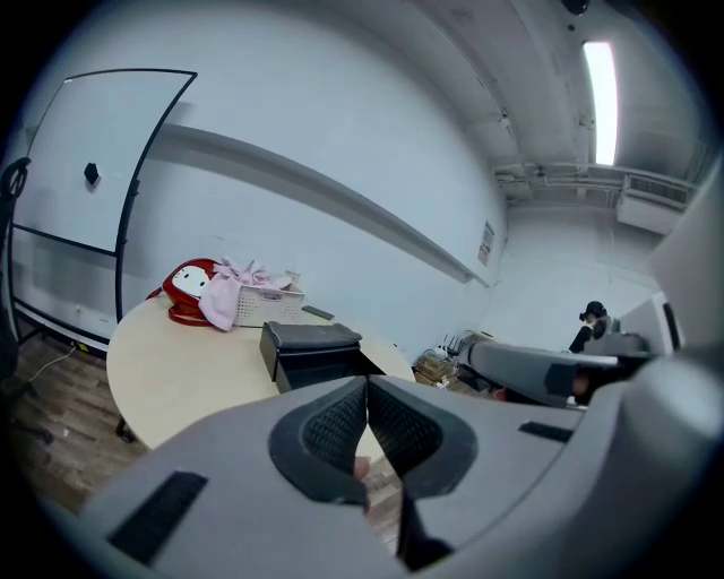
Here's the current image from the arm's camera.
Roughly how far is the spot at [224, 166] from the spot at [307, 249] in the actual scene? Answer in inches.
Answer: 26.8 inches
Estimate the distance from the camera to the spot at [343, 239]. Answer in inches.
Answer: 43.8 inches
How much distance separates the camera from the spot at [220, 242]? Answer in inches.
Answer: 29.4 inches
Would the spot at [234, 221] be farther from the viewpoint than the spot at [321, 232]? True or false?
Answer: False
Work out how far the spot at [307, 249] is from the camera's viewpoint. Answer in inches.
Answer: 39.8 inches
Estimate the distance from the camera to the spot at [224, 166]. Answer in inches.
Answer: 25.3 inches
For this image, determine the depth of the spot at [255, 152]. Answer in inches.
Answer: 25.6 inches
